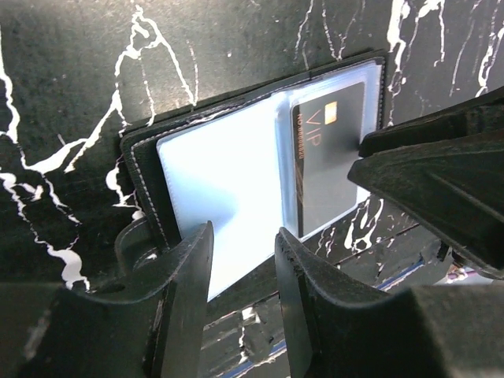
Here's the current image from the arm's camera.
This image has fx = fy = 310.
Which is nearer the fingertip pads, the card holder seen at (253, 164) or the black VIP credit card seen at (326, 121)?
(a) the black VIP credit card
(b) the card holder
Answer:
b
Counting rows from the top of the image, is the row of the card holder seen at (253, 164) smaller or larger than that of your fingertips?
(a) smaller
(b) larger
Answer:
a
